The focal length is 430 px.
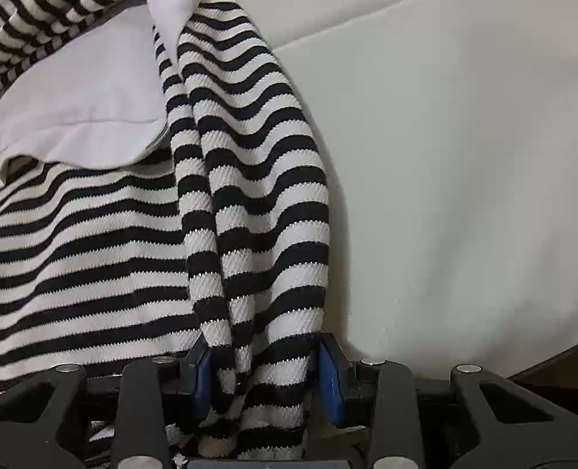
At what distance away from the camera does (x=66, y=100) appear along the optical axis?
237mm

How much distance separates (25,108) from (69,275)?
0.500ft

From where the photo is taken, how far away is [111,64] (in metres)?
0.240

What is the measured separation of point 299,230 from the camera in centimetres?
14.6

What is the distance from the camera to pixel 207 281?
13.7 cm

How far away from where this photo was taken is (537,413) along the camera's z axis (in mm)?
71

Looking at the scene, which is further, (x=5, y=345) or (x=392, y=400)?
(x=5, y=345)

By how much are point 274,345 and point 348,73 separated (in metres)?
0.142

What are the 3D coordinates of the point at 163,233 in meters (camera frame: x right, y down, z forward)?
(-0.055, -0.001, 0.183)

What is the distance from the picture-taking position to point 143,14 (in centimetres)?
24.9

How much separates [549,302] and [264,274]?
11.6 centimetres

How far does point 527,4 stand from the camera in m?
0.198

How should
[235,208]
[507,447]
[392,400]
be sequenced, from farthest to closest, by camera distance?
[235,208], [392,400], [507,447]

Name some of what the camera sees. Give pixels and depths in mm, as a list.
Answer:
- striped sleeve (250, 200): 154 mm

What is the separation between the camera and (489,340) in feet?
0.506

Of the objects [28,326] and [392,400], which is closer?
[392,400]

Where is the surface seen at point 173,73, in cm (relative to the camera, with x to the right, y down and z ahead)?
(-5.6, -8.0, 19.9)

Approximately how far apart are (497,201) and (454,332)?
0.059m
